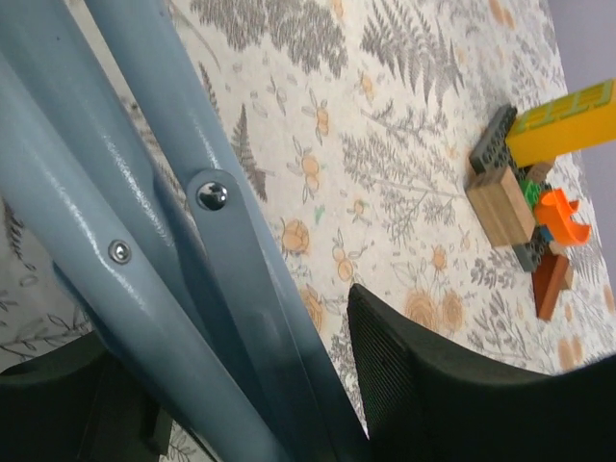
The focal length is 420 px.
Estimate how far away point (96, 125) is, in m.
0.078
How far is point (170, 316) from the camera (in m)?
0.074
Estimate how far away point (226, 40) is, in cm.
20.8
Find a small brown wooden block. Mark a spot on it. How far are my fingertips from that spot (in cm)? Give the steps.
Where the fingertips would meet: pixel (265, 287), depth ≈ 14.9 cm
Small brown wooden block: pixel (495, 192), depth ≈ 33.1 cm
Ahead = object depth − fingertip depth = 33.1 − 14.9 = 18.2 cm
Right of the fingertips ≈ 18.3 cm
Down from the fingertips ≈ -5.3 cm
Total distance = √(ahead² + right² + down²) = √(18.2² + 18.3² + (-5.3)²) = 26.3 cm
